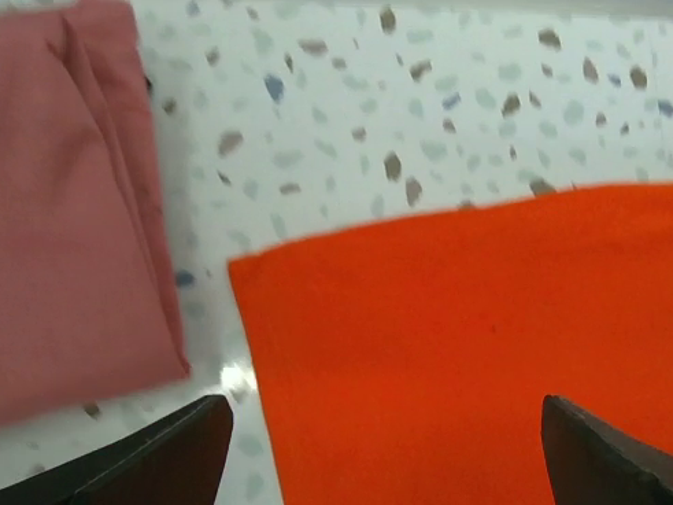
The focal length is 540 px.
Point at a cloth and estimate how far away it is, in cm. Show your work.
Pixel: (73, 323)
Endpoints: (21, 13), (77, 402)
Size in pixels = sqrt((77 - 21)^2 + (402 - 13)^2) = 393 px
Real size ≈ 19.7 cm
Depth = focal length * real size / size in pixels = 540 * 19.7 / 393 = 27.1 cm
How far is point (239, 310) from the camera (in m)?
0.354
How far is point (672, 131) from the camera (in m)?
0.419
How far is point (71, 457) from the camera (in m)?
0.328
